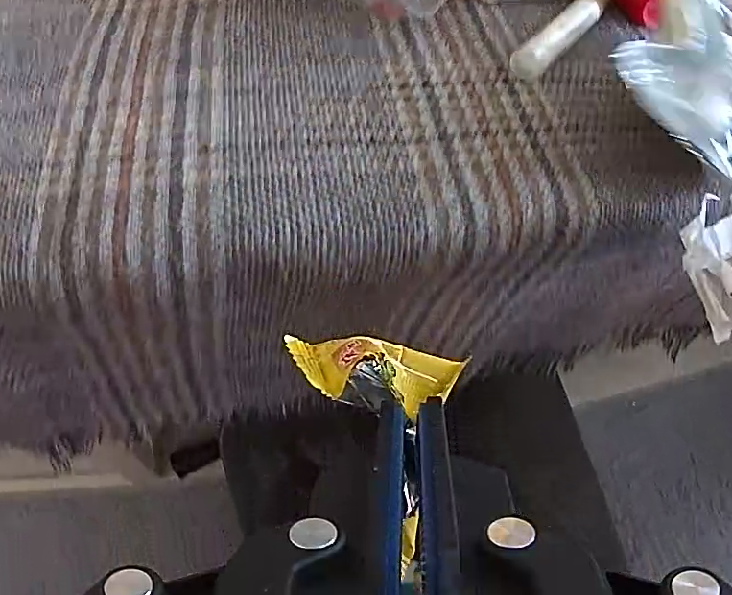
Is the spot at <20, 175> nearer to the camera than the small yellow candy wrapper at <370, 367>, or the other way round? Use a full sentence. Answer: In the depth comparison of the small yellow candy wrapper at <370, 367> and the spot at <20, 175>, the closer one is the small yellow candy wrapper at <370, 367>.
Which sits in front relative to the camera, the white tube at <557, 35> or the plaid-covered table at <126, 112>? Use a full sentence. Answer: In the depth comparison of the white tube at <557, 35> and the plaid-covered table at <126, 112>, the closer one is the plaid-covered table.
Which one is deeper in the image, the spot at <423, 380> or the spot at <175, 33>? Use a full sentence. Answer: Between the spot at <175, 33> and the spot at <423, 380>, the object deeper in the scene is the spot at <175, 33>.
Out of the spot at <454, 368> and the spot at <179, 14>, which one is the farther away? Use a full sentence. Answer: Depth comparison of the spot at <454, 368> and the spot at <179, 14>: the farther is the spot at <179, 14>.
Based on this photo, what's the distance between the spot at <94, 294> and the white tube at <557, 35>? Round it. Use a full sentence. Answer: The distance separating the spot at <94, 294> and the white tube at <557, 35> is roughly 0.20 meters.
